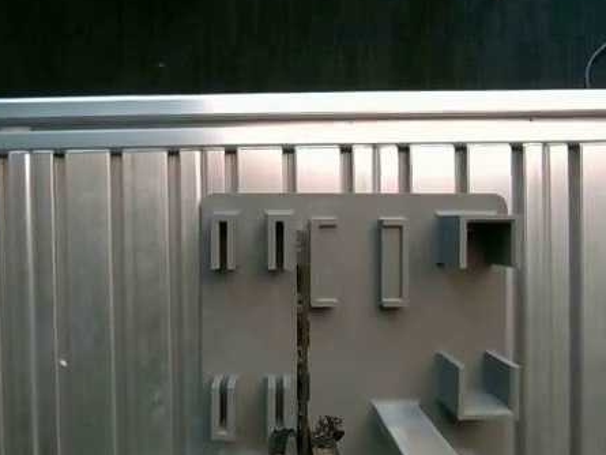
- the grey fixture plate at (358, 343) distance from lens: 37 centimeters.
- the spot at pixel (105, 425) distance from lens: 36 centimeters.
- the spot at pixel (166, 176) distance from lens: 36 centimeters.
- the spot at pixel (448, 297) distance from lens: 37 centimeters.
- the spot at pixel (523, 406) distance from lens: 38 centimeters.
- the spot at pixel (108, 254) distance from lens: 36 centimeters.
